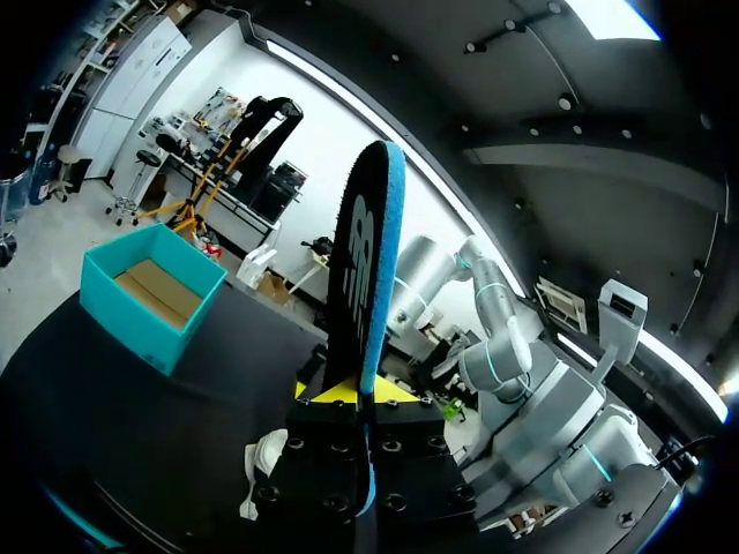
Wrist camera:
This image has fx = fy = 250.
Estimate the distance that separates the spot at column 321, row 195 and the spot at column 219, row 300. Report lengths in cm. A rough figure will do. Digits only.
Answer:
248
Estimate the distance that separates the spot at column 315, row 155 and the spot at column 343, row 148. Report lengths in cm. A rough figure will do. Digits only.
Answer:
37
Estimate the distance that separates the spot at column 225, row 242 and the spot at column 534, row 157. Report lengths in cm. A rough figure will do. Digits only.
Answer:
371
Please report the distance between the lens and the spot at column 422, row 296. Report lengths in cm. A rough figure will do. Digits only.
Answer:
41
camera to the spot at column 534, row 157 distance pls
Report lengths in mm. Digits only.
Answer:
1695
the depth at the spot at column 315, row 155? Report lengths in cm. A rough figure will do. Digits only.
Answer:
274
